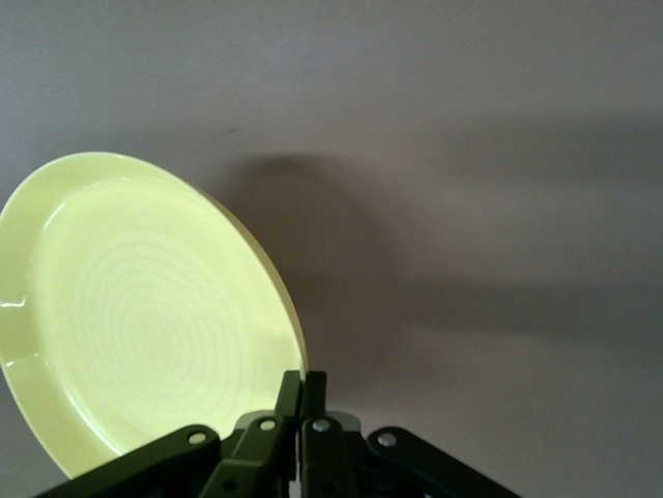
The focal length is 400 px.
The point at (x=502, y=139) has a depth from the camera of 21.3 centimeters.
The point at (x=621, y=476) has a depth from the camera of 26.9 centimeters.
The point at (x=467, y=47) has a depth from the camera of 20.3 centimeters.
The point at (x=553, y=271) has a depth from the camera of 23.2 centimeters.
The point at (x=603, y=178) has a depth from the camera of 20.8 centimeters.
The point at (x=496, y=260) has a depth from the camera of 23.7 centimeters.
